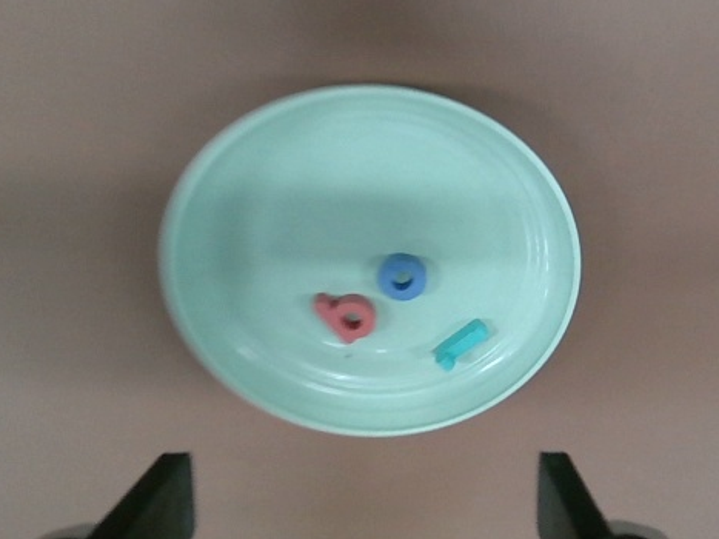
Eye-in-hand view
Operator: Next: the green plate at (308, 173) or the spot at pixel (321, 512), which is closer to the camera?
Robot: green plate at (308, 173)
Operator: Which is at less depth: the spot at pixel (533, 393) or the spot at pixel (521, 516)?
Robot: spot at pixel (533, 393)
Operator: Which has the larger depth value, the spot at pixel (156, 515) or the spot at pixel (68, 350)?
Robot: spot at pixel (68, 350)
Operator: How far is the spot at pixel (397, 470) from where the picture was taken, in m? Leave out the unit.
Robot: 0.394
